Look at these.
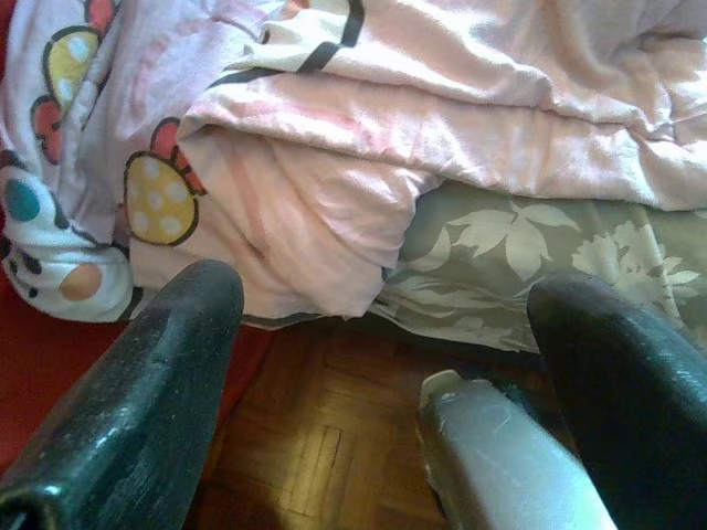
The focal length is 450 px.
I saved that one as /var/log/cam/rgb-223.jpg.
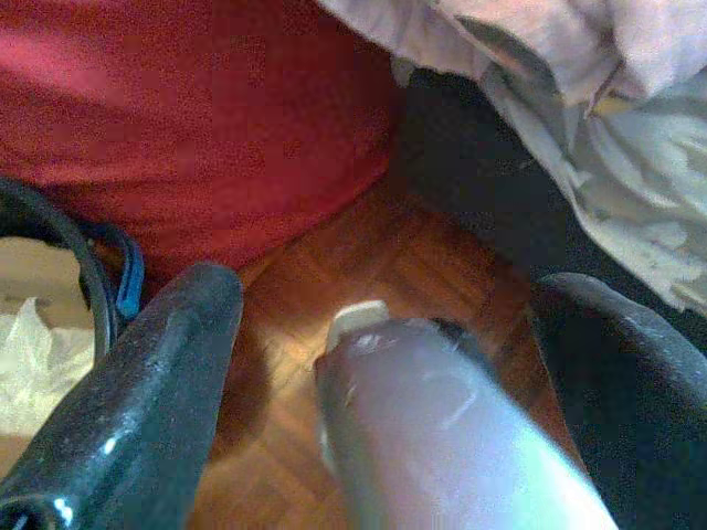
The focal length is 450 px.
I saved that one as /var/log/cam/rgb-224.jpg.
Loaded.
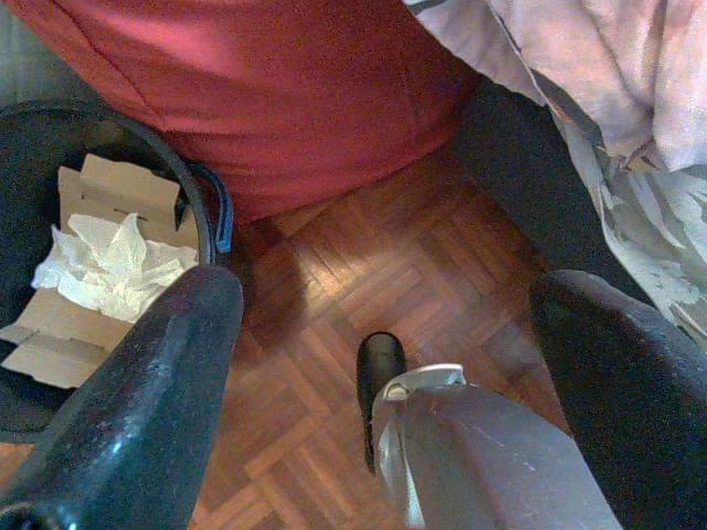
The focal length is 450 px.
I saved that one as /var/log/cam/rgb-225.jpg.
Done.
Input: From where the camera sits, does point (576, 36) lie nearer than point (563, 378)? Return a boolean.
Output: False
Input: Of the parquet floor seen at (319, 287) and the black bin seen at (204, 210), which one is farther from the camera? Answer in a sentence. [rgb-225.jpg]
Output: Between the black bin seen at (204, 210) and the parquet floor seen at (319, 287), the greater distance from the camera belongs to the parquet floor.
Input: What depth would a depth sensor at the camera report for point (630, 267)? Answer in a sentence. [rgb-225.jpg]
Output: The estimated depth of point (630, 267) from the camera is 44.4 cm.
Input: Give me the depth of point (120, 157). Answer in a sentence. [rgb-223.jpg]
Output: The depth at point (120, 157) is 32.3 cm.
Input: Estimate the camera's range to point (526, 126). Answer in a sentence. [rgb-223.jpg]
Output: Measured from the camera, point (526, 126) is 28.5 cm away.
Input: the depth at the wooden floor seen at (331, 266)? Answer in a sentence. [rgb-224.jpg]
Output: The depth of the wooden floor seen at (331, 266) is 59.4 cm.
